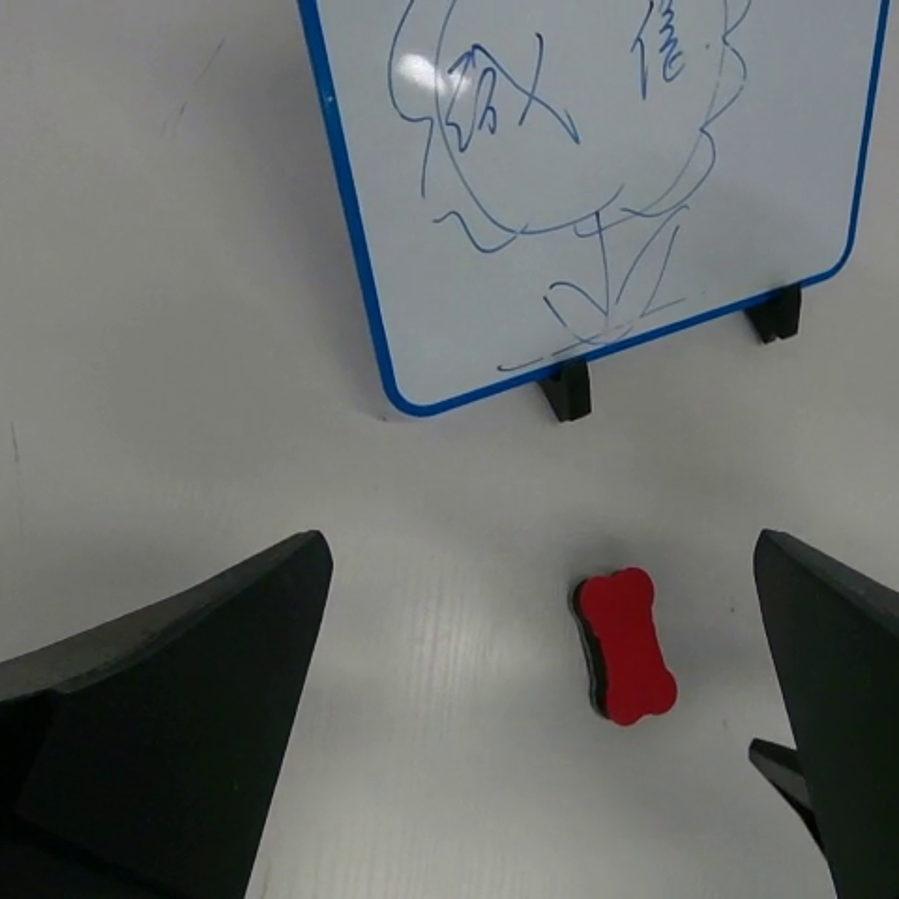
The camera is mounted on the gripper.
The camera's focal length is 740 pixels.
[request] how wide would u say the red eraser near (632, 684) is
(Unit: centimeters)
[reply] 3.5 cm or so.
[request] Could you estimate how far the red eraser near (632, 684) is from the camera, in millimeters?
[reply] It's roughly 358 mm from the lens.
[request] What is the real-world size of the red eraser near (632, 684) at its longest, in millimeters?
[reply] 68 mm.
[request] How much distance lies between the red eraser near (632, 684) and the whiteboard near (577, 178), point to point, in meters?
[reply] Approximately 0.238 m.
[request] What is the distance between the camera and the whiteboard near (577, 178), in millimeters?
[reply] Depth: 326 mm.
